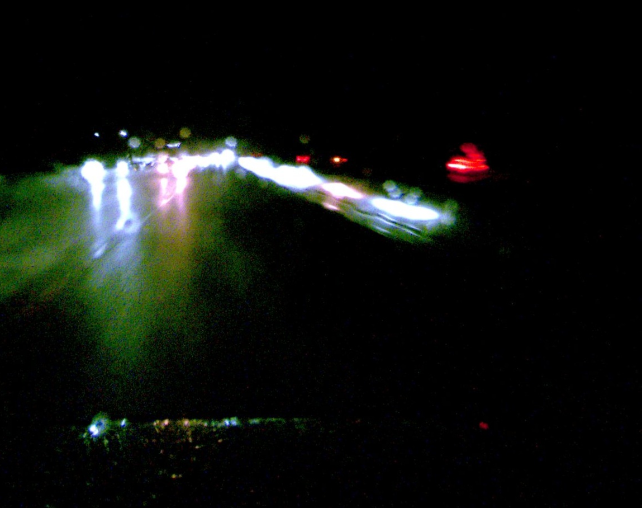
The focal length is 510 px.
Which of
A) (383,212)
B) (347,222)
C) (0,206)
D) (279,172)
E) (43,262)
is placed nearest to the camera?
(43,262)

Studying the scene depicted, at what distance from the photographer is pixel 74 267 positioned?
24.2ft

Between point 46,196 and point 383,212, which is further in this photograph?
point 46,196

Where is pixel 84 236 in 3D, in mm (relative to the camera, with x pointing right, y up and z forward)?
(-4958, 279, 10203)

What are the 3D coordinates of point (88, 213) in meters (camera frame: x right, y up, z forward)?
(-6.67, 1.02, 13.91)

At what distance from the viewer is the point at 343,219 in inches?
485

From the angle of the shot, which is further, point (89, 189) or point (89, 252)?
point (89, 189)

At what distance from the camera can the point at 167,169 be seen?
3493 cm

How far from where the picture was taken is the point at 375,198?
1035 centimetres

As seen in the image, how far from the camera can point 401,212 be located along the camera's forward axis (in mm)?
9064

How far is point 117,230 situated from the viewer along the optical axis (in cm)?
979

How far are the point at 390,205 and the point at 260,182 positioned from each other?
17.5 m

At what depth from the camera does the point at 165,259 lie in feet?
26.1

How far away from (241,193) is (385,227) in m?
11.2

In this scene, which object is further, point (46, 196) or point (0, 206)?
point (46, 196)

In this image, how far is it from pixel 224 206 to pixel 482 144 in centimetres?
6780

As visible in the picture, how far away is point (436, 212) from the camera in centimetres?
771

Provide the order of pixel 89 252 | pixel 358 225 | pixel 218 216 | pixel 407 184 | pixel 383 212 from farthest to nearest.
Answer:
pixel 407 184 → pixel 218 216 → pixel 358 225 → pixel 383 212 → pixel 89 252

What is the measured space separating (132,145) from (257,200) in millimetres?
21674

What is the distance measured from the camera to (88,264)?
24.9ft

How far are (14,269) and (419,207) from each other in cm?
619

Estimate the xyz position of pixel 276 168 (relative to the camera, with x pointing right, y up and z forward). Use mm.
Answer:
(-2217, 4435, 26930)

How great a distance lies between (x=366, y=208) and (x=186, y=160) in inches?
1112
